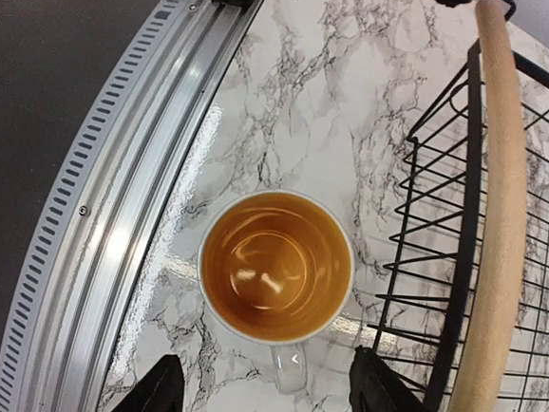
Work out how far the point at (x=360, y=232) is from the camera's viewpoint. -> It's about 0.306 m away.
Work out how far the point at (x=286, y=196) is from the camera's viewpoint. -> It's about 0.187 m away.
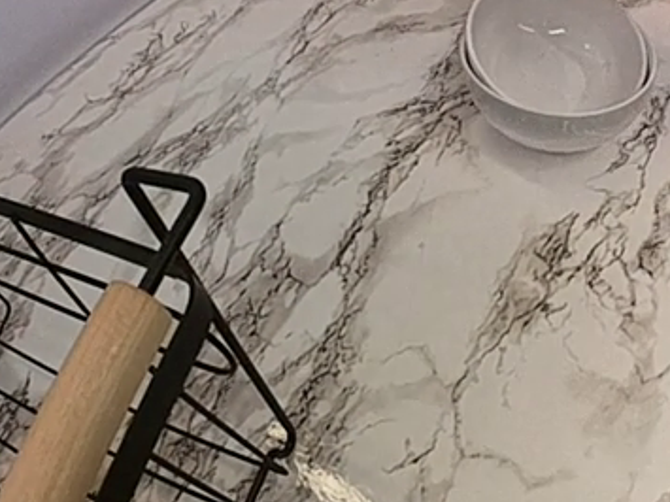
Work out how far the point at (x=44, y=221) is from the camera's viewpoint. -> It's about 0.232 m away.
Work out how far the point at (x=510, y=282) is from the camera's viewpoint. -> It's about 0.341 m away.
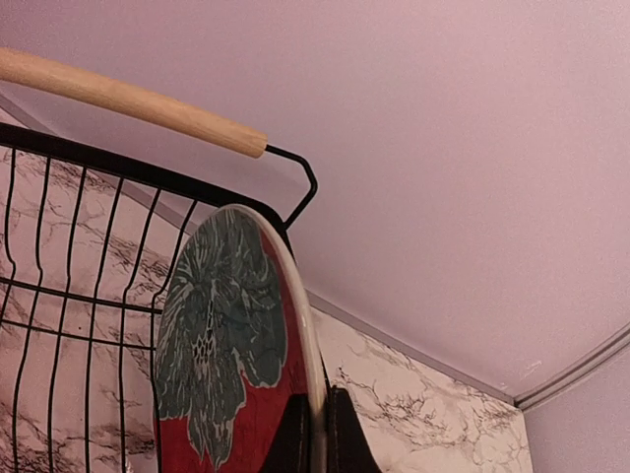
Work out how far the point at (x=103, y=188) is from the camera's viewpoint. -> It's about 0.356 m away.
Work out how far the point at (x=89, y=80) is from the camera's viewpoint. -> It's about 0.149 m away.
